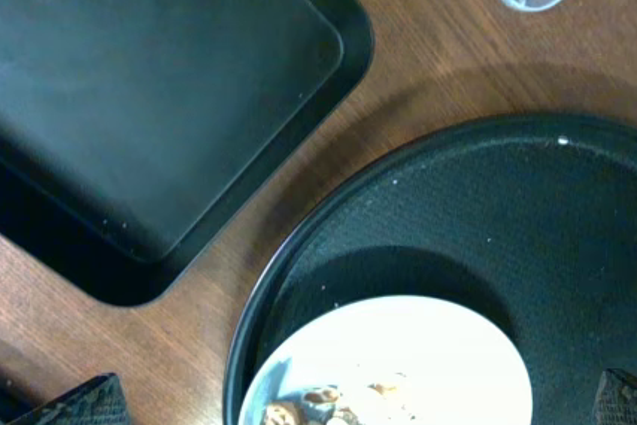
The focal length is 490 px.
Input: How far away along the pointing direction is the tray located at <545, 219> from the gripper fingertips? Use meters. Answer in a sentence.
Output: In the gripper's forward direction, the gap from the tips to the tray located at <545, 219> measures 0.201 m.
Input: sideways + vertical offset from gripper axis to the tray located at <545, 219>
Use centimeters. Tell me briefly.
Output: Move the gripper 11.2 cm right and 5.5 cm down.
